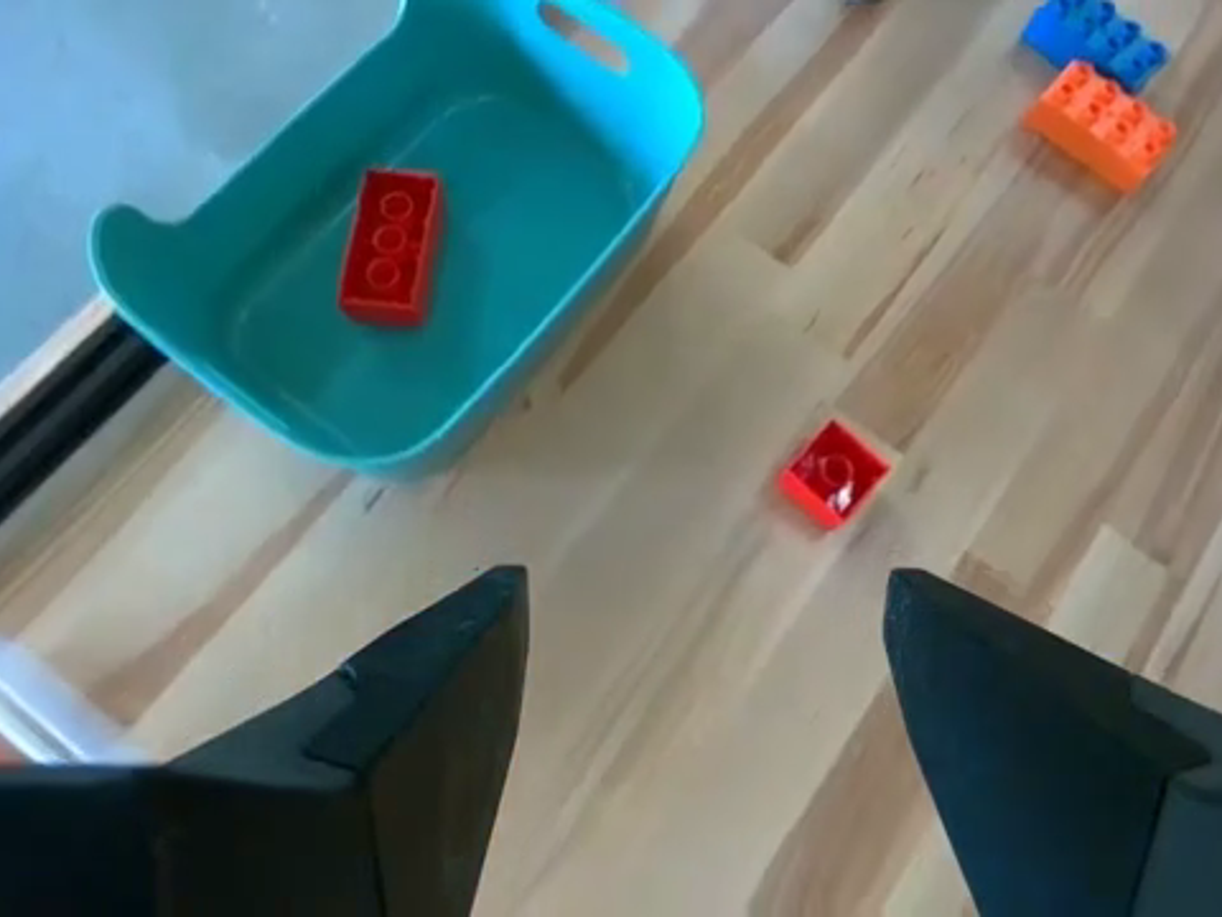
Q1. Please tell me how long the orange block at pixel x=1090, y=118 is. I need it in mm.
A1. close to 61 mm

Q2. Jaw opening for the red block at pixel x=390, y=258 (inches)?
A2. About 1.4 in, judging by the image.

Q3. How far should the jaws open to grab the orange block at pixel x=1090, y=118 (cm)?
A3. roughly 3.7 cm

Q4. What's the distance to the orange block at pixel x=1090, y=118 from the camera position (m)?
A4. That's 0.391 m.

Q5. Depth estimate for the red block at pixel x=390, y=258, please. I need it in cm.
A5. Depth: 34.3 cm.

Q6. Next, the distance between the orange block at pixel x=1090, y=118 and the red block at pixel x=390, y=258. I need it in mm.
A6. The distance is about 332 mm.

